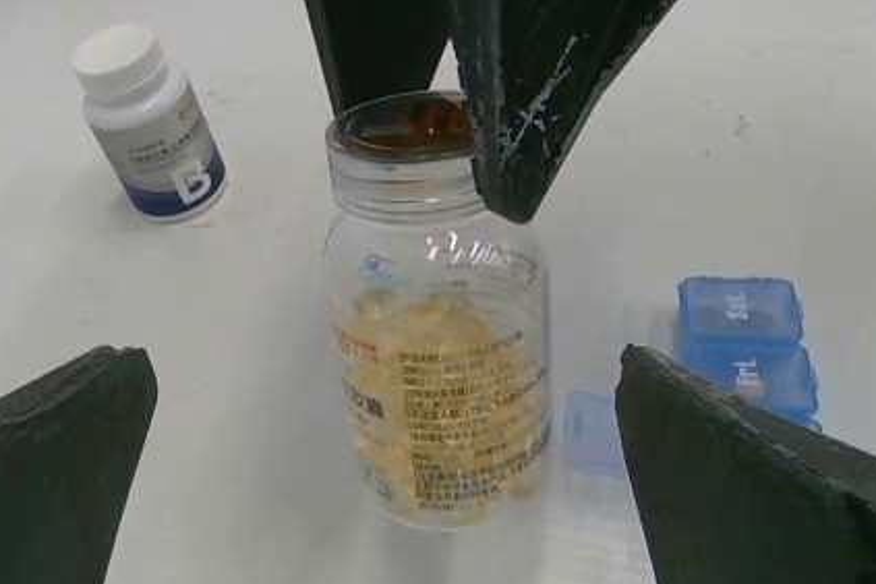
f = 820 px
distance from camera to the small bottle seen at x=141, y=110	360 millimetres.
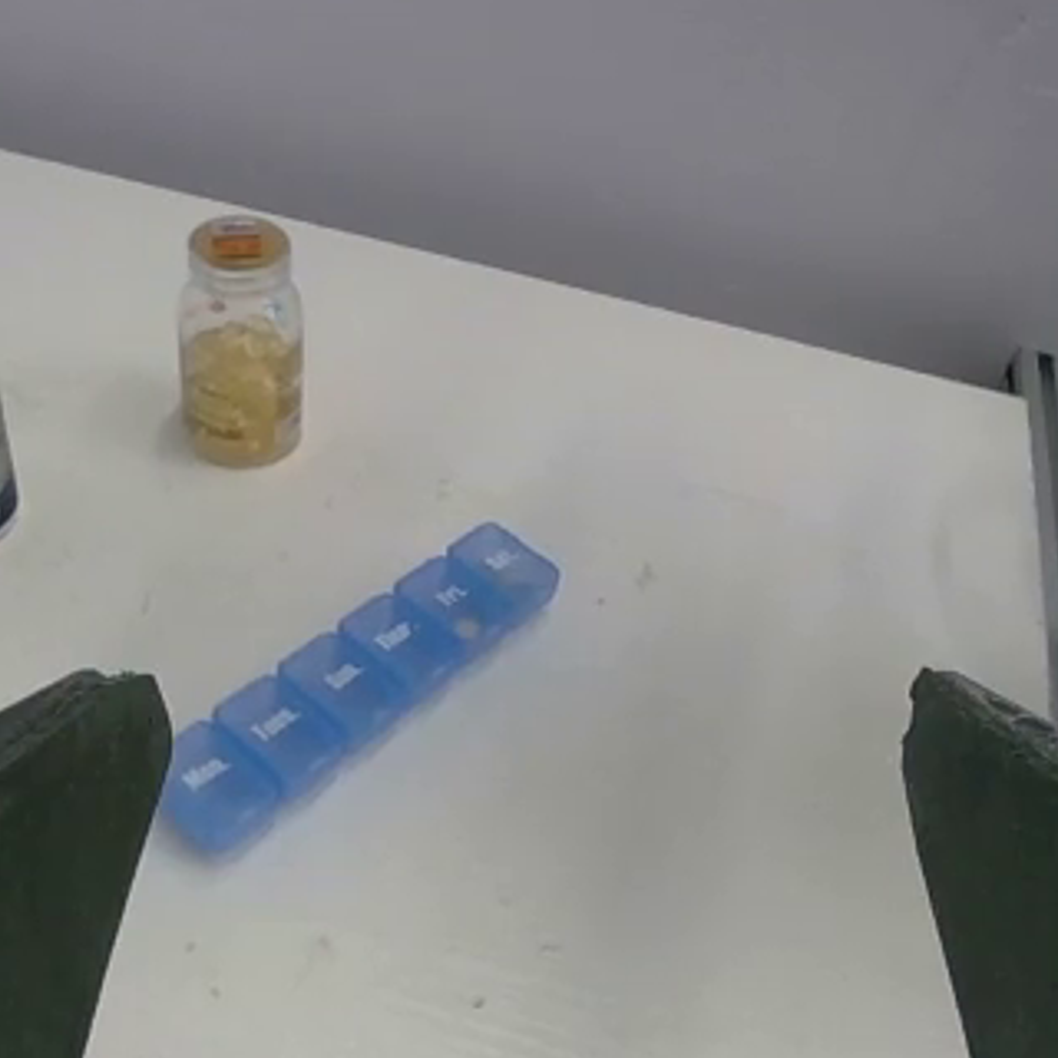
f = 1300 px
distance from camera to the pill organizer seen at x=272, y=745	422 millimetres.
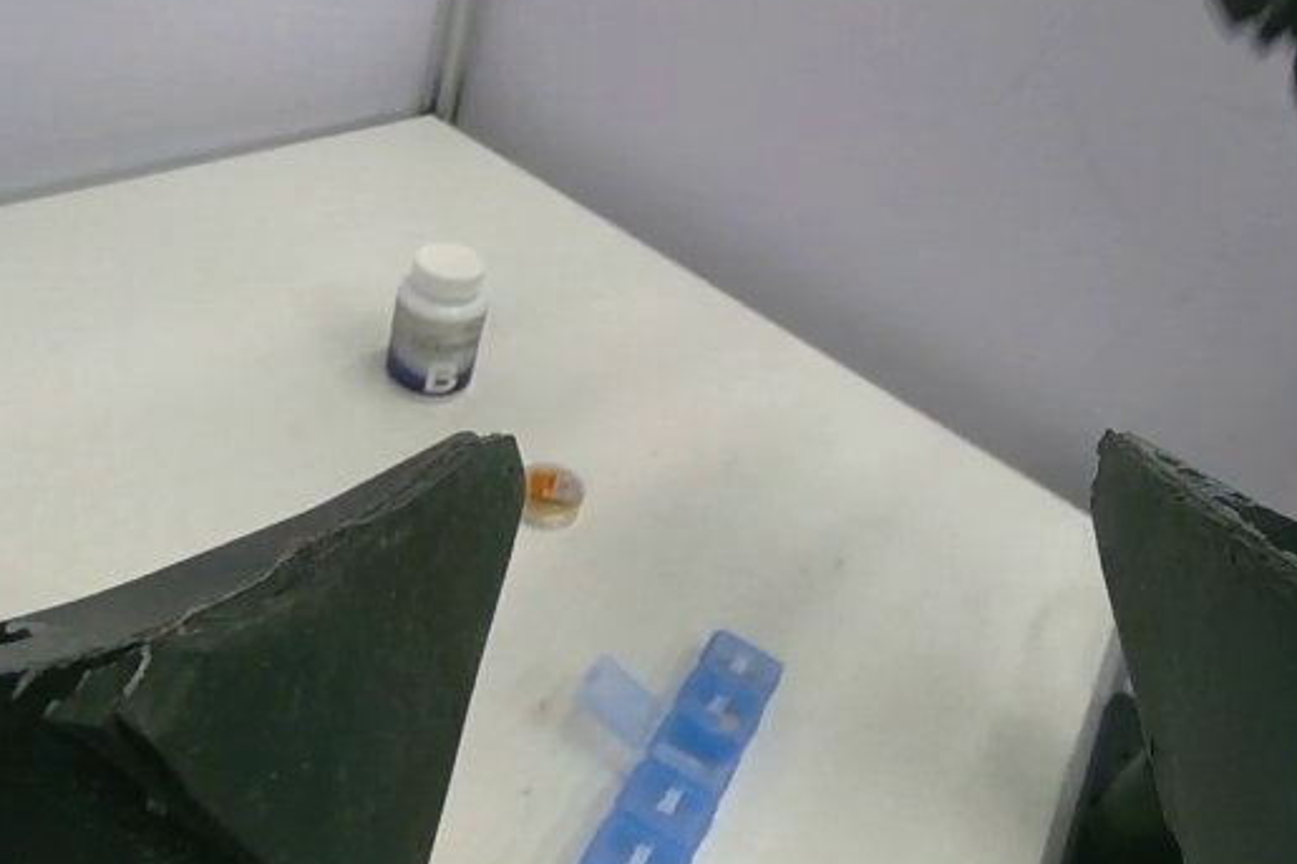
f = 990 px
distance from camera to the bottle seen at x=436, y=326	559 millimetres.
